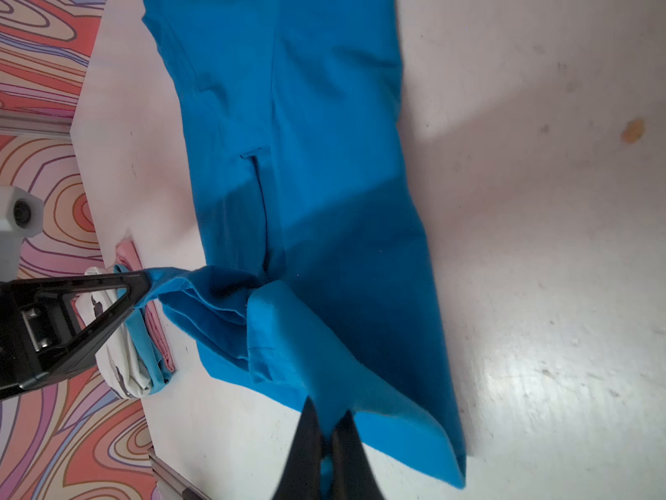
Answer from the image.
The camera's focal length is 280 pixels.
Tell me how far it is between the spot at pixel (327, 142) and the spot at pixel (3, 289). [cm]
22.9 centimetres
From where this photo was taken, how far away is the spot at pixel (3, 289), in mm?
172 millimetres
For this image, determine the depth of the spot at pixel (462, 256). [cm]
15.1 centimetres
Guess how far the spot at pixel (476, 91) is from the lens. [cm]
13.5 centimetres
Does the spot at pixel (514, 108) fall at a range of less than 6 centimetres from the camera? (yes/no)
no
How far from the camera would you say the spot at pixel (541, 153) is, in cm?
12.5 centimetres
